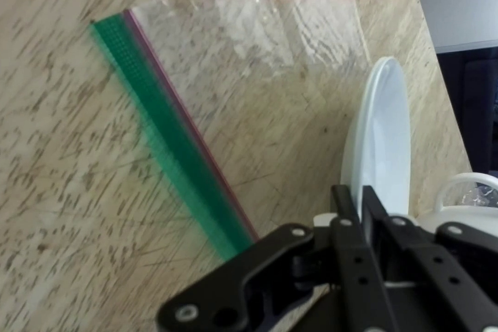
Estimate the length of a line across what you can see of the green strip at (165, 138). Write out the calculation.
Real size ~ 1.8 cm
Edge pixels: (150, 147), (184, 127)
Size in pixels = sqrt((184 - 150)**2 + (147 - 127)**2) = 39 px
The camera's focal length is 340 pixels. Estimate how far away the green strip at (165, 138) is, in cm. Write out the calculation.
Depth = focal length * real size / size in pixels = 340 * 1.8 / 39 = 15.7 cm
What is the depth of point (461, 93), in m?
2.35
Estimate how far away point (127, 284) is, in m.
0.14
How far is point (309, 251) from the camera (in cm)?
11.9
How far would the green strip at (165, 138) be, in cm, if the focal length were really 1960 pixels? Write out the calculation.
Depth = focal length * real size / size in pixels = 1960 * 1.8 / 39 = 90.5 cm
